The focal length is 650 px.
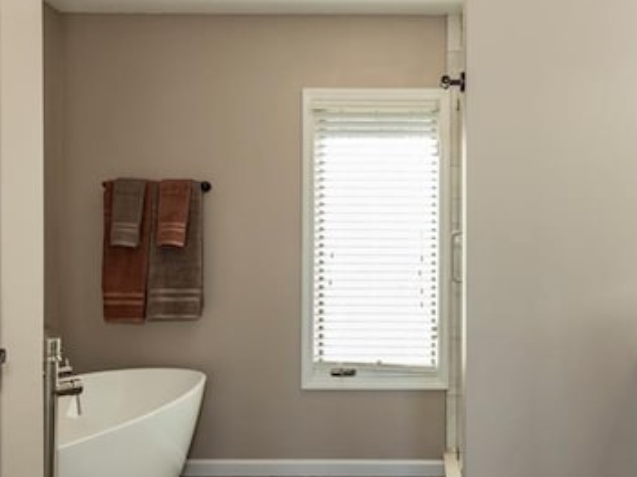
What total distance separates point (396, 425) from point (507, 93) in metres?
2.23

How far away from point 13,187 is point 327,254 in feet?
7.31

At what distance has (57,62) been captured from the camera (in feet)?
12.6

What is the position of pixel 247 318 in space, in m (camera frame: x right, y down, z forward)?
(-0.38, 0.45, 3.68)

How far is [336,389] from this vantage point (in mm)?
3588

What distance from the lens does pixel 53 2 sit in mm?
3785

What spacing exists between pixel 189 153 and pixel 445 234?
148 centimetres

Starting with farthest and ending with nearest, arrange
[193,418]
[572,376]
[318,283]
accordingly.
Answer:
[318,283], [193,418], [572,376]

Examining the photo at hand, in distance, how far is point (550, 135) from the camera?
6.03 ft

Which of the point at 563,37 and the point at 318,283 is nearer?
the point at 563,37

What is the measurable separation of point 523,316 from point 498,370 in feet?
0.58

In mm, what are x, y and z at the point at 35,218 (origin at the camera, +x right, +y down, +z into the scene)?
(-651, -42, 1655)

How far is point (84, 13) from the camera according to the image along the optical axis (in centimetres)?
390

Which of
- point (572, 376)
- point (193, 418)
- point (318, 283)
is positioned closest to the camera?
point (572, 376)

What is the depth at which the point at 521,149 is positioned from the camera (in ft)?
6.07

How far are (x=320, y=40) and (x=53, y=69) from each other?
1.43m

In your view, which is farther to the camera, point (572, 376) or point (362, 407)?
point (362, 407)

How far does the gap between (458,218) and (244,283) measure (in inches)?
48.9

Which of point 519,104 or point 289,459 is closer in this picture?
point 519,104

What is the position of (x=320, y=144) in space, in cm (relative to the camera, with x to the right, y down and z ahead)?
(2, -52, 366)

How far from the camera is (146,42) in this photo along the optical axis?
12.6 feet

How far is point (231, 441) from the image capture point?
144 inches

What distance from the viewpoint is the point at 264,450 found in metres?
3.62
